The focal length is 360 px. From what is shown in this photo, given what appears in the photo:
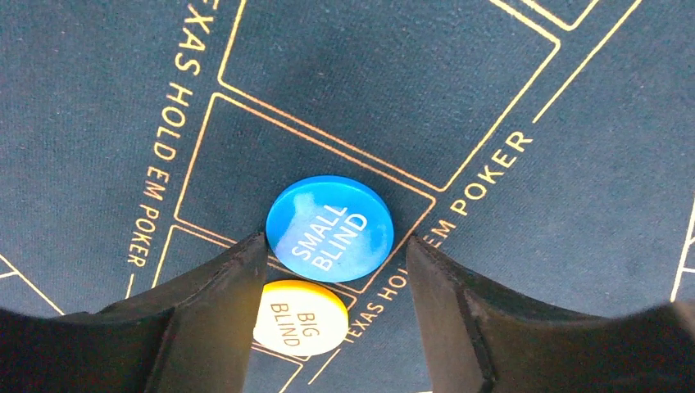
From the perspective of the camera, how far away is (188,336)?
0.244 ft

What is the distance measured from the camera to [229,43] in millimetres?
109

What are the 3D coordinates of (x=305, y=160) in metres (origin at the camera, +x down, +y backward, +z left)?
(-0.014, -0.129, 0.013)

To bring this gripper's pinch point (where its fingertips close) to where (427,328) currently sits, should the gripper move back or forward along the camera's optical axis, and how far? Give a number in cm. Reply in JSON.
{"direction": "back", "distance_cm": 3.3}

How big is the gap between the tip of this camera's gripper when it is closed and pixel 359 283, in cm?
2.6

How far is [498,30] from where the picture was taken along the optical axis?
10.3 centimetres

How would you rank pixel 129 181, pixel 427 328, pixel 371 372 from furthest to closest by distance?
pixel 371 372 > pixel 129 181 > pixel 427 328

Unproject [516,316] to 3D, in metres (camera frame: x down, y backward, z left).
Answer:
(0.022, -0.065, -0.033)

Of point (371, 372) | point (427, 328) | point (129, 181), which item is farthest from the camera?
point (371, 372)

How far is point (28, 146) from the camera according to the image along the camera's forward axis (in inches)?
5.20

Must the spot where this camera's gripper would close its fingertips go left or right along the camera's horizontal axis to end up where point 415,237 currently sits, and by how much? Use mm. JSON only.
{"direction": "right", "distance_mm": 32}

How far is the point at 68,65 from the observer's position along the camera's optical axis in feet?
0.378

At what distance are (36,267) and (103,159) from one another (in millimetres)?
80

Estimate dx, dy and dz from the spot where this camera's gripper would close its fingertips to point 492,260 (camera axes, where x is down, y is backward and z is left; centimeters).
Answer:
(0.8, -0.1, -6.7)

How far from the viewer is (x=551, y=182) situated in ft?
0.422

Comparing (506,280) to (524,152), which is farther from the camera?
(506,280)

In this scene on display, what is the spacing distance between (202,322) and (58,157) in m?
0.103

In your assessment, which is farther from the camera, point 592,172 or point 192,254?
point 192,254

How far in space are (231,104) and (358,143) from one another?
0.045 m

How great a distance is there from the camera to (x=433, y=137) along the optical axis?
12.2 cm

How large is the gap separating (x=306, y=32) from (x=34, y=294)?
0.621 feet

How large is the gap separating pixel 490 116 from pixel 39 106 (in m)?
0.156

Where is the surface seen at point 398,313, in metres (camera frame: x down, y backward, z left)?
(0.055, -0.171, -0.028)

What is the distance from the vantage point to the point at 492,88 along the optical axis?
0.112 m

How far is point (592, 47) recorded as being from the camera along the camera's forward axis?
0.341ft

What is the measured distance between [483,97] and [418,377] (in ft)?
0.522

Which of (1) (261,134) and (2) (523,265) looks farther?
(2) (523,265)
